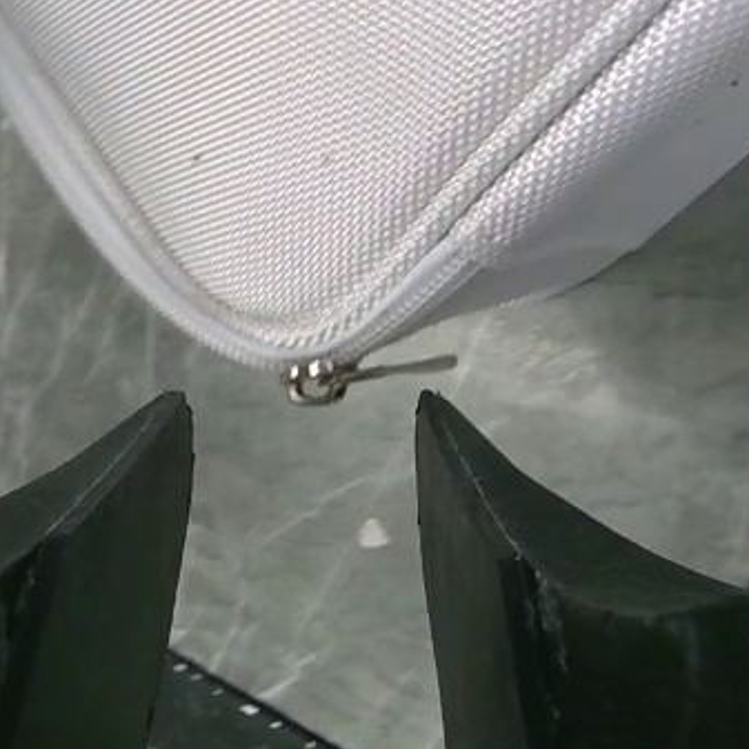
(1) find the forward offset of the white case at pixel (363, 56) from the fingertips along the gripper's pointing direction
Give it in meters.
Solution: 0.029 m.
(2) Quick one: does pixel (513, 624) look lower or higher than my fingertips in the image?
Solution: Lower.
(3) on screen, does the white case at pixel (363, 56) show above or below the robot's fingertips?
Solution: Above.
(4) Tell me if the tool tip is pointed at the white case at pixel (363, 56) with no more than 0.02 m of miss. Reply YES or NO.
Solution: NO.
